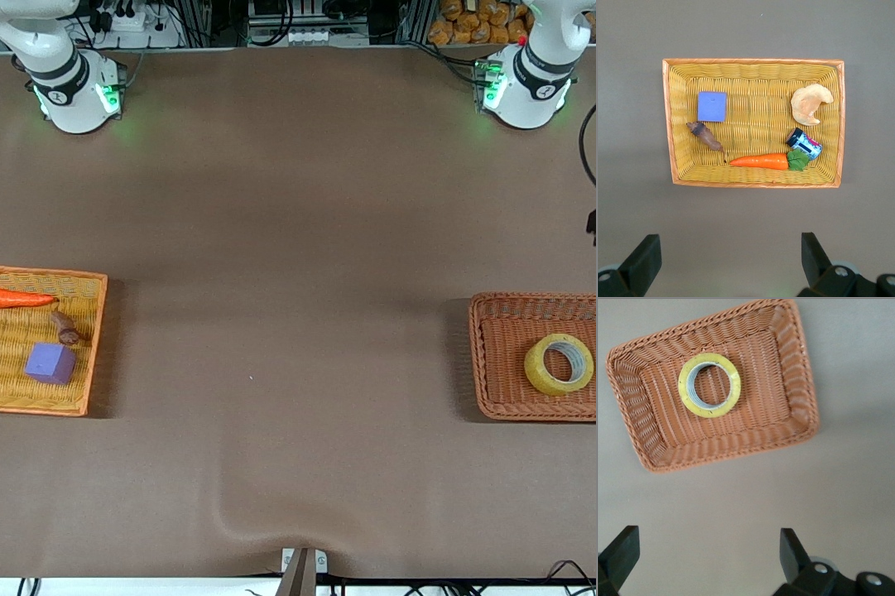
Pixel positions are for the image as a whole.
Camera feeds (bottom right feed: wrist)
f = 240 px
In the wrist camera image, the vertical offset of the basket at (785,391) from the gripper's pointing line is fifteen centimetres up.
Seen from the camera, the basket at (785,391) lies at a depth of forty-seven centimetres.
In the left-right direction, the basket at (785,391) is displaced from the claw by thirteen centimetres right.
